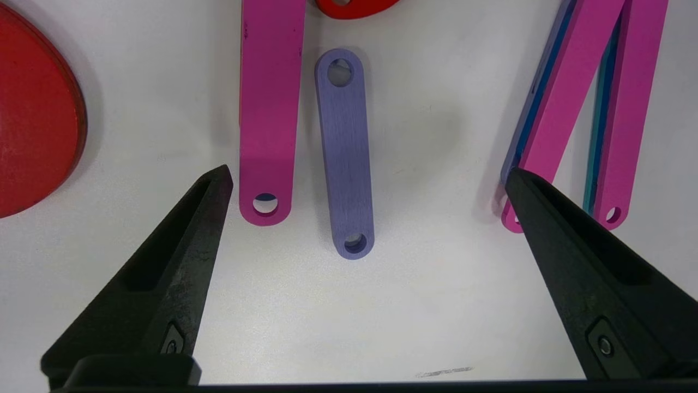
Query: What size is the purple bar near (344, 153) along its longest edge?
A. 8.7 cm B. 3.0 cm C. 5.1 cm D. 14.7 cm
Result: A
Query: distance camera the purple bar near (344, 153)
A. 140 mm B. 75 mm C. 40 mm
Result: A
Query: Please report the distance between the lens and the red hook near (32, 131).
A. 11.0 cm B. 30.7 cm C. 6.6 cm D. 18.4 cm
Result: A
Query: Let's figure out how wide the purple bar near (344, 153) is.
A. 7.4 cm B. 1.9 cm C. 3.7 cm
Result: B
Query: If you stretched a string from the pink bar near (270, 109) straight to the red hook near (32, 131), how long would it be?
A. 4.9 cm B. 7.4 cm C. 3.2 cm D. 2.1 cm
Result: B
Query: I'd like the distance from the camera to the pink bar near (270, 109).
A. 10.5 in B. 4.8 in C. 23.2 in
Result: B
